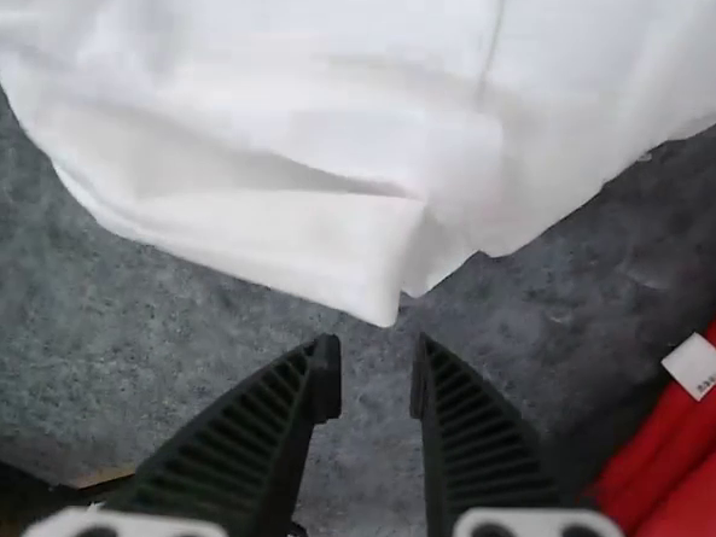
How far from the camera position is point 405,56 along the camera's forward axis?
140mm

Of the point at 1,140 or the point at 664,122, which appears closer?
the point at 664,122

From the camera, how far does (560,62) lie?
134mm

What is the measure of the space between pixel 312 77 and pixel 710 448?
14.9cm

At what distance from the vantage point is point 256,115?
0.482 feet

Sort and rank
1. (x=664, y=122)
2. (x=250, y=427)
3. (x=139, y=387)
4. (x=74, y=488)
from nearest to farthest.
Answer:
(x=250, y=427) < (x=664, y=122) < (x=139, y=387) < (x=74, y=488)

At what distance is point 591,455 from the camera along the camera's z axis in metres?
0.210

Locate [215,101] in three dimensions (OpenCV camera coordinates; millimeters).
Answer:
(-38, -45, 147)

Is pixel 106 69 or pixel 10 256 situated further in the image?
pixel 10 256

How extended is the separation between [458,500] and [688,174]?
0.122m

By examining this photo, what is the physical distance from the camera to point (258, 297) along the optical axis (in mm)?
187

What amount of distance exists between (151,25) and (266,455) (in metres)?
0.112

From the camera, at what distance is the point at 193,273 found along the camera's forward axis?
0.184 m

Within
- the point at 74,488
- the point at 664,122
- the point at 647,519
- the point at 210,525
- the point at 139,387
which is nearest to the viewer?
the point at 210,525

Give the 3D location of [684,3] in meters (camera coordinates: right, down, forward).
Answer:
(0.070, -0.057, 0.114)

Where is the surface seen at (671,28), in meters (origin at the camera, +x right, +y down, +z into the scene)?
(0.069, -0.053, 0.118)

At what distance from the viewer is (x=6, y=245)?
0.605ft

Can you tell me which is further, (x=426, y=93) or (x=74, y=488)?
(x=74, y=488)

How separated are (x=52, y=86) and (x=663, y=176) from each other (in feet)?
0.556

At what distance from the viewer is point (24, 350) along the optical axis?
0.687 feet

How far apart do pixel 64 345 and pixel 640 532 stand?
0.204m

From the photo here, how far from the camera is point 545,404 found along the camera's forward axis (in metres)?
0.201

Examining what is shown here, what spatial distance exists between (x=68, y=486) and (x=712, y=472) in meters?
0.258
